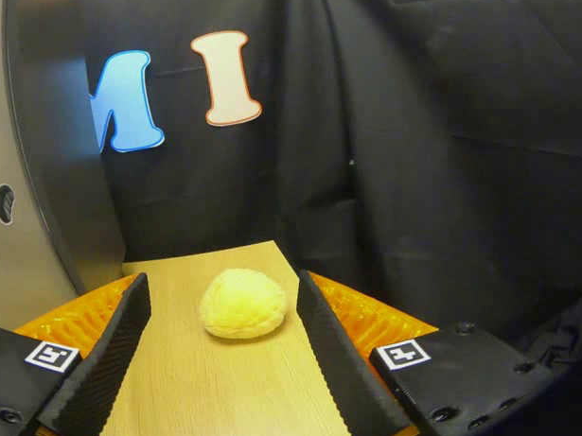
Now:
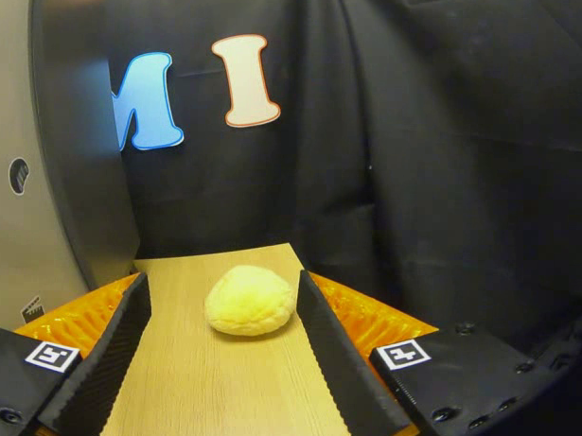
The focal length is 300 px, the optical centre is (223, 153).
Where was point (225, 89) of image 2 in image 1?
[205, 87]
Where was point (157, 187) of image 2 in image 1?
[139, 189]
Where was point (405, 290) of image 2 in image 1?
[389, 284]
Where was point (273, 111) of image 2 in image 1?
[254, 109]
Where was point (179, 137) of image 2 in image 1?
[159, 138]
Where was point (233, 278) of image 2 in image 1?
[225, 283]
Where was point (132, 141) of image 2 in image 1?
[111, 143]
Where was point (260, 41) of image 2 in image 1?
[241, 37]
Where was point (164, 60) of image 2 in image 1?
[142, 58]
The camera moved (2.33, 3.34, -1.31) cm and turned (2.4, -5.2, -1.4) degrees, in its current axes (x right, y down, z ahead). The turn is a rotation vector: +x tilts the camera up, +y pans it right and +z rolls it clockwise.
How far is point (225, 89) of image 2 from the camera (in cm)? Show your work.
Same point in image 1: (205, 87)
Lens distortion: too large to triangulate
Depth ~ 82.3 cm
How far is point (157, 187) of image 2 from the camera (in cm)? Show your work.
Same point in image 1: (139, 189)
Lens distortion: too large to triangulate
Depth ~ 83.7 cm
